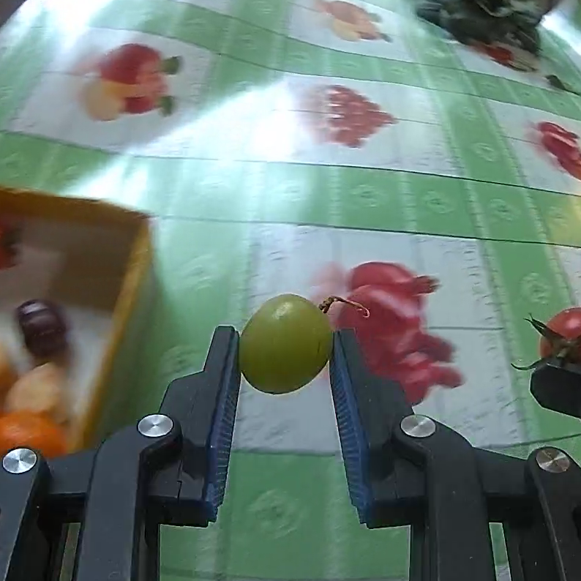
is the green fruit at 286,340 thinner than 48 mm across Yep.
